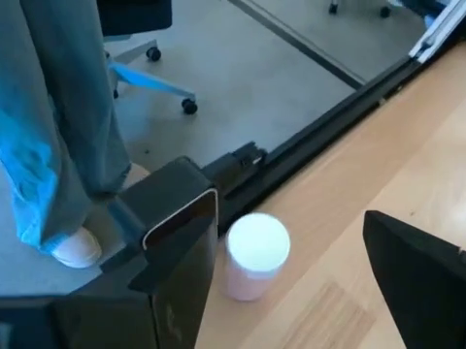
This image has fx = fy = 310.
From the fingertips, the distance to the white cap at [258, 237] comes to 3 centimetres.
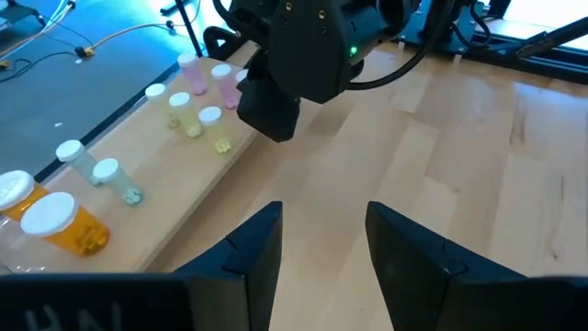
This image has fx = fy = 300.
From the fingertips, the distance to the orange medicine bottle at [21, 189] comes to 34 centimetres.
